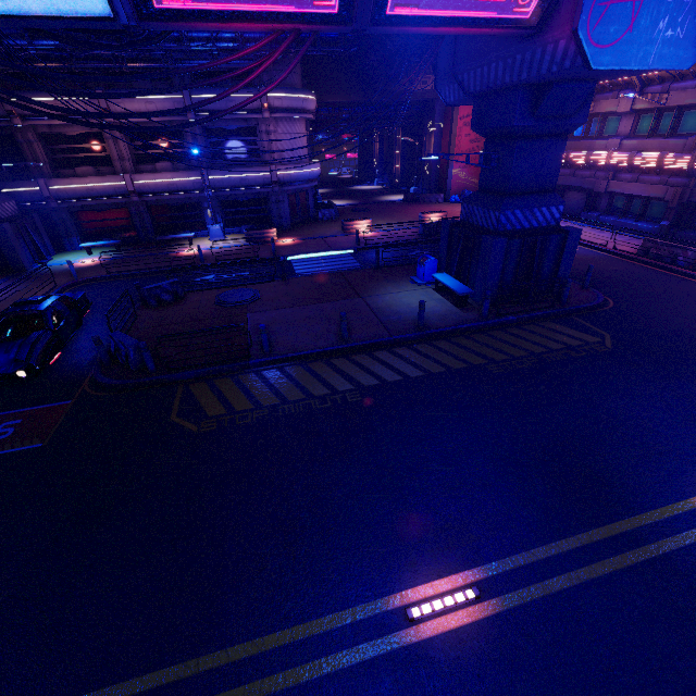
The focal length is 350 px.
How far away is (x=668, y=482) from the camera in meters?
7.12

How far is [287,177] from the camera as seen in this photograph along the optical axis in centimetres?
2612

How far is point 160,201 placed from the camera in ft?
84.2

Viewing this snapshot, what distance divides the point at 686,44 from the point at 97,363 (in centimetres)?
1928

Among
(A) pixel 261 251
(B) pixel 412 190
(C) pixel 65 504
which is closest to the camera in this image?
(C) pixel 65 504

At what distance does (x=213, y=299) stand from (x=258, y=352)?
19.2ft

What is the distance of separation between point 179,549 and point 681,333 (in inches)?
646

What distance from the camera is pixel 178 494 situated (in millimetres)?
7352

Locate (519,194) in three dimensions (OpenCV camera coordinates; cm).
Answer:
(656, -590, 1334)

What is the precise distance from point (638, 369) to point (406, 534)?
30.0ft

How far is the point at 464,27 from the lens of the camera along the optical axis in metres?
8.67

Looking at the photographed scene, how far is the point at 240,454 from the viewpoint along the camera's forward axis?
27.0 ft

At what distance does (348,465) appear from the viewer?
7812mm

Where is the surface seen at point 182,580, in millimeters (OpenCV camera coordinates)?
(-2805, 3928, 5887)

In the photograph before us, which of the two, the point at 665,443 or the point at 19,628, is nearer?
the point at 19,628

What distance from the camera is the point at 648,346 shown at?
1155cm

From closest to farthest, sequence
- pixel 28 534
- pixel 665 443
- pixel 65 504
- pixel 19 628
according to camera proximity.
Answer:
pixel 19 628
pixel 28 534
pixel 65 504
pixel 665 443

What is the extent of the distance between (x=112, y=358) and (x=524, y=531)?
1294 centimetres

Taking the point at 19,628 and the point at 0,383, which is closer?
the point at 19,628

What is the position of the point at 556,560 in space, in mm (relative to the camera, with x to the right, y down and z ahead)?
(3539, 3613, 5914)

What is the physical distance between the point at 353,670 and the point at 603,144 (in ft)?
104

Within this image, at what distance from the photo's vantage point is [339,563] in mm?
6012
